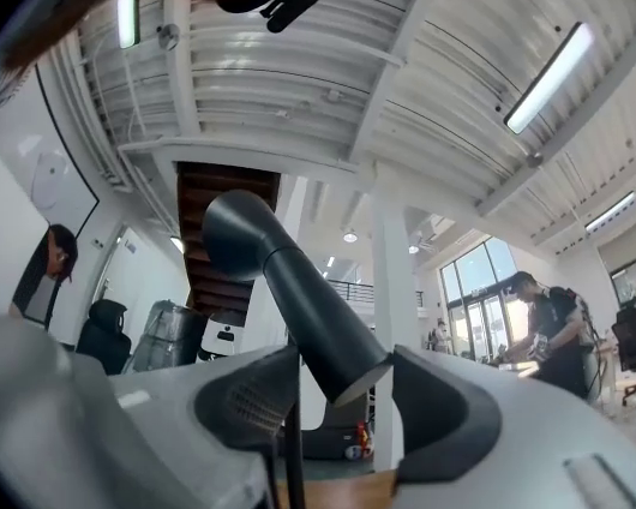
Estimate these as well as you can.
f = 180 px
What depth would a depth sensor at the camera report for the spot at pixel (195, 282)? Roughly is fine. Say it as you would aloud.
two hundred sixty-six centimetres
how far away is the spot at pixel (354, 250) from the camera in this shot
Roughly is fine. Say it as you would aloud.
seven hundred seven centimetres
Find the real distance, not the image one, between the spot at pixel (233, 163) and the spot at pixel (195, 282). Roughly is fine. Say it as you would aloud.
one hundred ninety-seven centimetres
does the camera sit more than 330 centimetres from the spot at pixel (233, 163)
no
